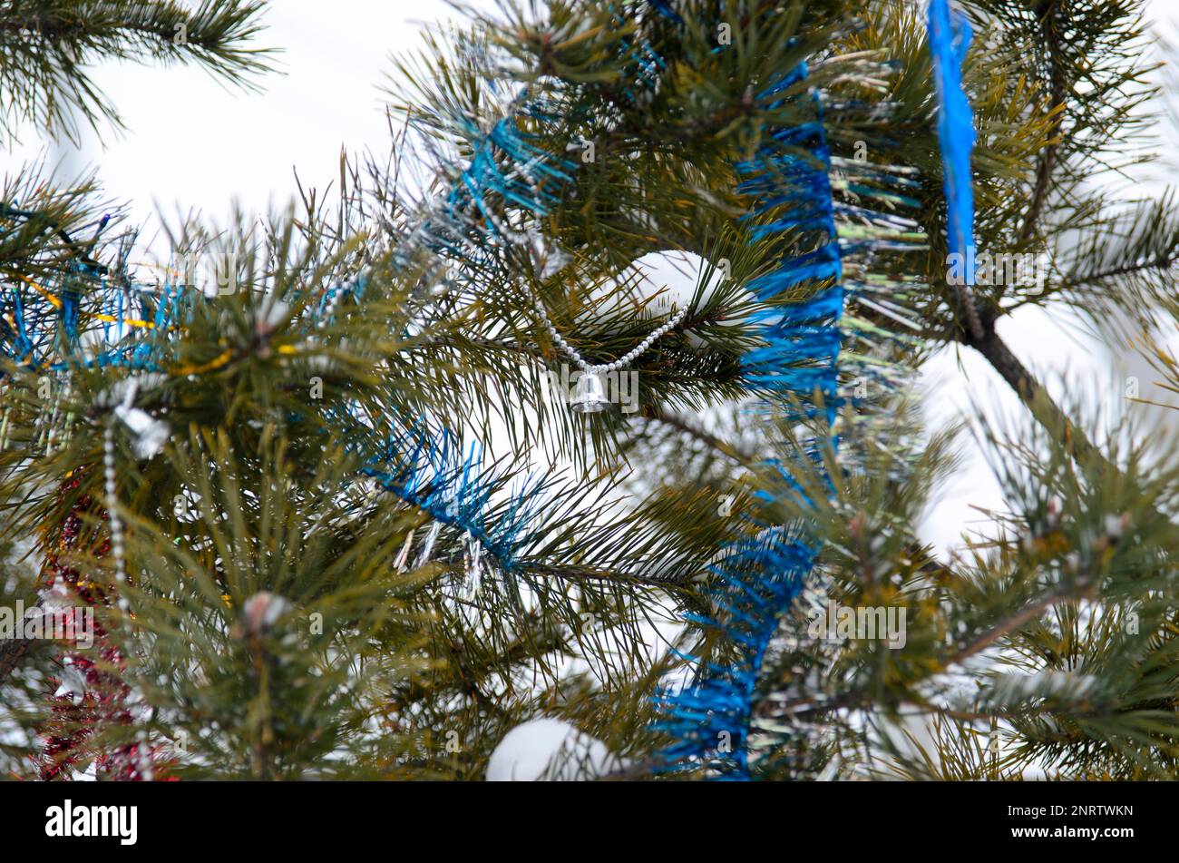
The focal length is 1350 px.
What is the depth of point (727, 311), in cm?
97.1
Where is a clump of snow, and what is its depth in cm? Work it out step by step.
Location: (550, 753)
Edge pixels: (492, 753), (625, 761)
Size in pixels = √((625 - 492)² + (761 - 753)²) = 133 px
True size ≈ 8.0 cm
Distance from the camera = focal length · true size / size in pixels = 1350 · 8.0 / 133 = 81.2 cm
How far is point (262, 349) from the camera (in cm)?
73.0
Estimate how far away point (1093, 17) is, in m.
1.13
